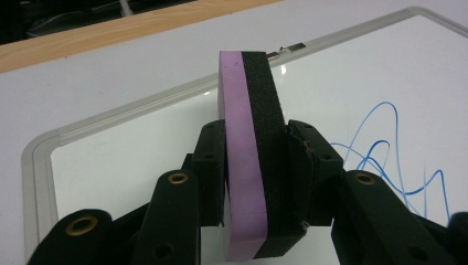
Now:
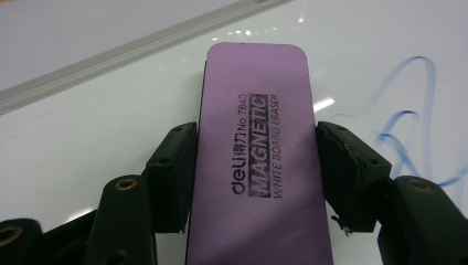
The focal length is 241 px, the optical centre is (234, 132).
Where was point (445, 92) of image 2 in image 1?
[405, 128]
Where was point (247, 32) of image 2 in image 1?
hidden
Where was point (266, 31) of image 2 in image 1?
hidden
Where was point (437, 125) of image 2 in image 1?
[402, 151]
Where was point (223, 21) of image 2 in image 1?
hidden
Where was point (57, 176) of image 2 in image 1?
[115, 190]
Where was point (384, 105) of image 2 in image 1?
[363, 137]
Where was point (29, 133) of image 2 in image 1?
[90, 157]
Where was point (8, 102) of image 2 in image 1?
[72, 134]
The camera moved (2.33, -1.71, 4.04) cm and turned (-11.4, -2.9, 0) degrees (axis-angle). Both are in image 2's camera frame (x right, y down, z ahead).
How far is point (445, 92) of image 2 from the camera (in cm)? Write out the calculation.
Same point in image 1: (405, 128)
Lens distortion: small
With the camera's turn undone = (405, 128) rotated by (11.4, 2.9, 0) degrees = (429, 78)
Disparity in x = 429 − 445 = -16 px
Pixels from centre = 429 − 234 = 195 px
Depth = (focal length × move right − pixels from centre × move ahead) / disparity = (241 × 2.33 − 195 × 4.04) / (-16) = (561.53 − 787.8) / (-16) = -226.27 / (-16) = 14.1 cm
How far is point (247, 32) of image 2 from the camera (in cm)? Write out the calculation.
Same point in image 1: hidden, so can't triangulate
Depth by eye ≈ 16.7 cm
